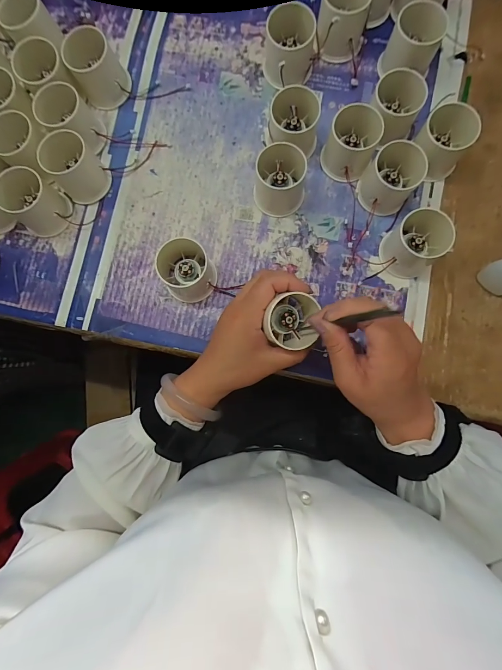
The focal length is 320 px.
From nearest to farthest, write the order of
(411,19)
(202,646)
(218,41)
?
(202,646) < (411,19) < (218,41)

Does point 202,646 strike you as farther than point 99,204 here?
No

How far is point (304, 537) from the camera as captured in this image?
20.4cm

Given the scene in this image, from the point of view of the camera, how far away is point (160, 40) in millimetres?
383

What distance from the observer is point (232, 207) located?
36.7 cm

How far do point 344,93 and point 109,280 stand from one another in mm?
346

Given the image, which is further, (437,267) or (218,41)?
(218,41)

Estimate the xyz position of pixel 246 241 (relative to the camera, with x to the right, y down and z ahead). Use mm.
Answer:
(-5, -106, 361)

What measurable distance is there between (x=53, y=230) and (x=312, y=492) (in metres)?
0.388

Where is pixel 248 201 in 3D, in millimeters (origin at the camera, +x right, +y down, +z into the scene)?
(-3, -153, 366)

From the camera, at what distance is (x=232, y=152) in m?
0.374

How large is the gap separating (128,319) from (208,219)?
0.145m

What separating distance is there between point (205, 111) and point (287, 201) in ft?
0.505

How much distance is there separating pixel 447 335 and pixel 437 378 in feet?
0.157

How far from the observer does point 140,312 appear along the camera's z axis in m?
0.355

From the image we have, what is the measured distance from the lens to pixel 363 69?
0.371m

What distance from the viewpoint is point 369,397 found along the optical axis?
0.838ft

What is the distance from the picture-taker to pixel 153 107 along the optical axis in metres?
0.380

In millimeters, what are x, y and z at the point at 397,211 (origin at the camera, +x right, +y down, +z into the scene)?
(163, -137, 354)

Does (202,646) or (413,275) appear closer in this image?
(202,646)

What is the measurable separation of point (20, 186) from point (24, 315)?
139 millimetres

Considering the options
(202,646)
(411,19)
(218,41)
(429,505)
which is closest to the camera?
(202,646)

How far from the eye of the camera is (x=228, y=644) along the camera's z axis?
159 mm
